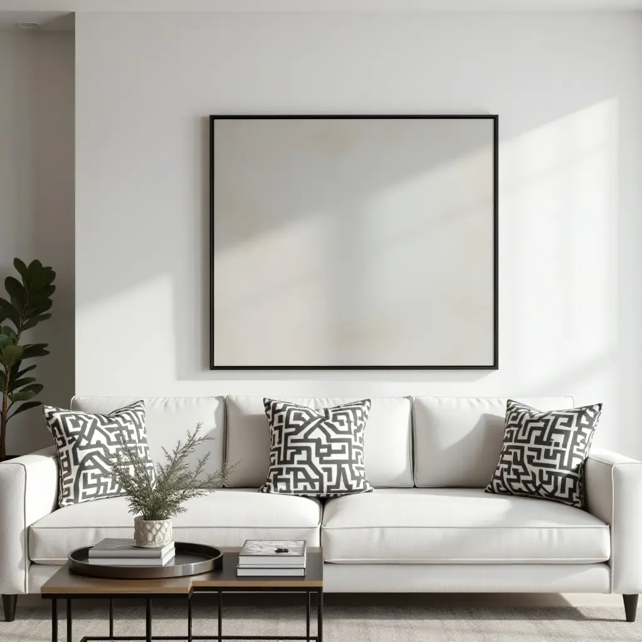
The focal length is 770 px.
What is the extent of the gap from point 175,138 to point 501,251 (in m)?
1.78

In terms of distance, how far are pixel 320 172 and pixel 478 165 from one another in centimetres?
80

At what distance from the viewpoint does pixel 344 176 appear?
393 cm

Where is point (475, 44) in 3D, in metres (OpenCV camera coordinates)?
(0.80, -1.43, 3.96)

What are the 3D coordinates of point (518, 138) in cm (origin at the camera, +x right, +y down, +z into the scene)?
(101, -94, 395)

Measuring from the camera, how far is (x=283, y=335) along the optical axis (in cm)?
393

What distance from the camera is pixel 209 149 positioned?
12.9 ft

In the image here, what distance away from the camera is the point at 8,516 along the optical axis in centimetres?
291

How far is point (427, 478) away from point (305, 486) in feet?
2.02

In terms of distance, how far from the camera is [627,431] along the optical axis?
3.96 m

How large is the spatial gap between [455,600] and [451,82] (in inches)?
98.8

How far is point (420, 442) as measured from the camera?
3.60 metres

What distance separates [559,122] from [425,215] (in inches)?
33.3

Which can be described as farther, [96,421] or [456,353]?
[456,353]

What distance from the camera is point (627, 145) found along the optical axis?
13.0 ft

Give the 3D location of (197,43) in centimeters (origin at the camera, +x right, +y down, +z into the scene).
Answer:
(-63, -143, 396)

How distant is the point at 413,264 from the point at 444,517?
1.41 m

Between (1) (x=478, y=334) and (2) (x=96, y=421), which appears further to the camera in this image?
(1) (x=478, y=334)

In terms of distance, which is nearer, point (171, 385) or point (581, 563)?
point (581, 563)

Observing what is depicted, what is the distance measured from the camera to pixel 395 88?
3.96 m

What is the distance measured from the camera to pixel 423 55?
396 cm
